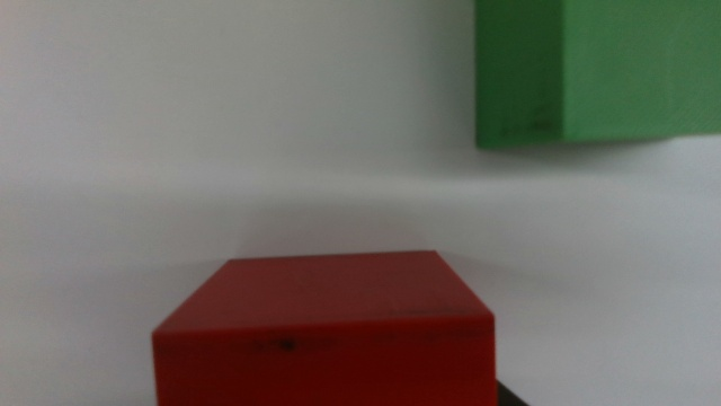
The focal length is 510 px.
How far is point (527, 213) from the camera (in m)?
0.133
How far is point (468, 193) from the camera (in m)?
0.132
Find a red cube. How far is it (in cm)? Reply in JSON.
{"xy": [327, 328], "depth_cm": 8.2}
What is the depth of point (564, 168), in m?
0.131
